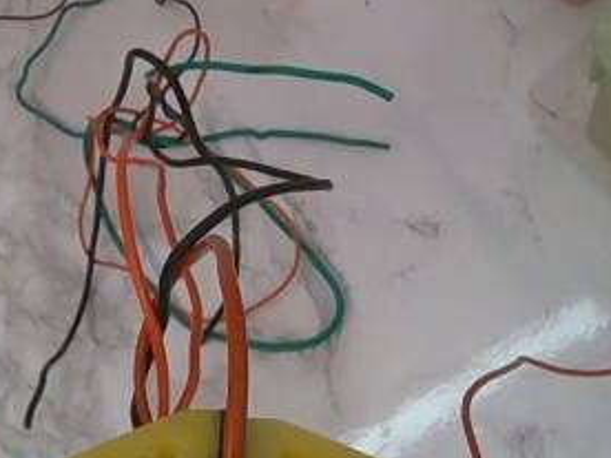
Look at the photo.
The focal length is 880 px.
1. i need the depth for pixel (410, 140)
Roughly is fine.
Around 365 millimetres.
2. Length of the straight line joining pixel (122, 94) and pixel (410, 14)? Roughly is fine.
Around 133 millimetres.
3. Now determine: pixel (337, 350) or pixel (601, 60), which is farther from the camera?
Pixel (337, 350).
4. dist pixel (601, 60) to pixel (284, 3)? Roughly is fine.
Around 163 millimetres.
